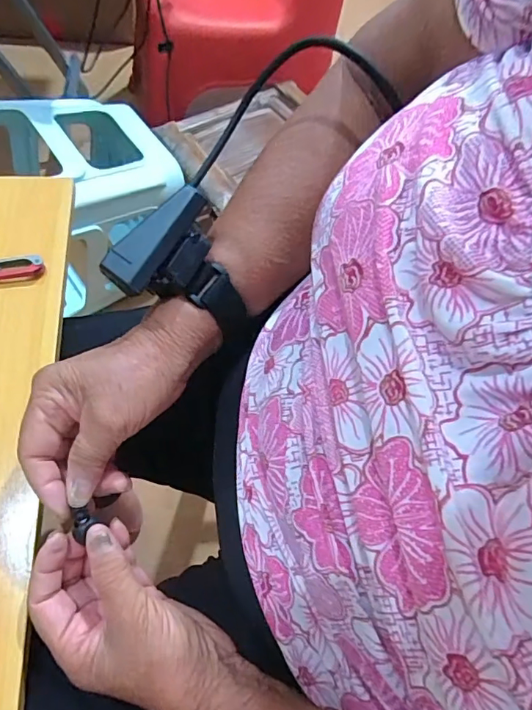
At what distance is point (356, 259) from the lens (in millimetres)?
214

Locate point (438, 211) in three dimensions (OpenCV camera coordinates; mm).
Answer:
(51, -45, 187)

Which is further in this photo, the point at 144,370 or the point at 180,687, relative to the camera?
the point at 144,370

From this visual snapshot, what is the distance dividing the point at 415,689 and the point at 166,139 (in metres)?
0.90

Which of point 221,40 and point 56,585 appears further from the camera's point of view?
point 221,40

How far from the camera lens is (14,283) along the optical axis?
15.07 inches

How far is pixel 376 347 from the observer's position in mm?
200

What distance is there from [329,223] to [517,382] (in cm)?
10.4

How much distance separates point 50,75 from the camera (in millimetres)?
1327

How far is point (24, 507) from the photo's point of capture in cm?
29.6

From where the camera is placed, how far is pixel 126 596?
0.24 m

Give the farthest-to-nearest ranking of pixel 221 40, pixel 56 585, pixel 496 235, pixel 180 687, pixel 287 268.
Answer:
1. pixel 221 40
2. pixel 287 268
3. pixel 56 585
4. pixel 180 687
5. pixel 496 235

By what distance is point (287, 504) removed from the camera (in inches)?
9.37

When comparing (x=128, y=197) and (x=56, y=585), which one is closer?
(x=56, y=585)

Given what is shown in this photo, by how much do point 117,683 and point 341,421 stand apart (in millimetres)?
182

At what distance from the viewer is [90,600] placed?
0.28 metres

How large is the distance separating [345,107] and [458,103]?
0.420ft

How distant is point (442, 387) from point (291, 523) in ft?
0.31

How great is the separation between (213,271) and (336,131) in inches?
4.15

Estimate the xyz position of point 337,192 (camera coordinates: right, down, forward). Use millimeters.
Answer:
(24, -68, 240)

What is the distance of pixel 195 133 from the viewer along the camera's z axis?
941mm

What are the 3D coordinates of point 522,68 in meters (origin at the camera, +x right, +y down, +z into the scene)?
(0.080, -0.094, 0.205)

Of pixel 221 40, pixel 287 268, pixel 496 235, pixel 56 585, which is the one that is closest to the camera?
pixel 496 235
